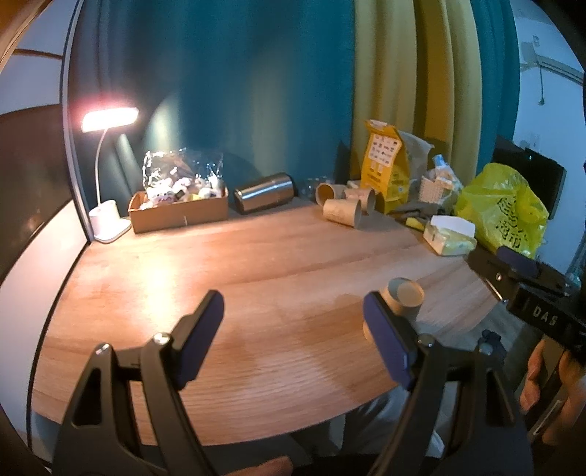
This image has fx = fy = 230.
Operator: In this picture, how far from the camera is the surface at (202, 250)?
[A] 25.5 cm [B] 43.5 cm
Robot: [B]
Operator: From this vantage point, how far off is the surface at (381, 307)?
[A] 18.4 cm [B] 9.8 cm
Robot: [B]
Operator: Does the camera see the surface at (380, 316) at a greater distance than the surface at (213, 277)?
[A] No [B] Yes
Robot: [A]
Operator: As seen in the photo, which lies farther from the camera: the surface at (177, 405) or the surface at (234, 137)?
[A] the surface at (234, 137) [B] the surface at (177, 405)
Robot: [A]
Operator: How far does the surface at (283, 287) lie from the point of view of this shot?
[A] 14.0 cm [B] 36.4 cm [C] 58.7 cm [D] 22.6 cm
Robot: [B]
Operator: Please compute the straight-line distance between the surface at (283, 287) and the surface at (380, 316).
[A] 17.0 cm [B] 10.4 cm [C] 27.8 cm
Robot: [C]
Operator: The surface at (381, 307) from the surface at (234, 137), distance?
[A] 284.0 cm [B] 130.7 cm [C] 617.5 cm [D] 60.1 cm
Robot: [D]
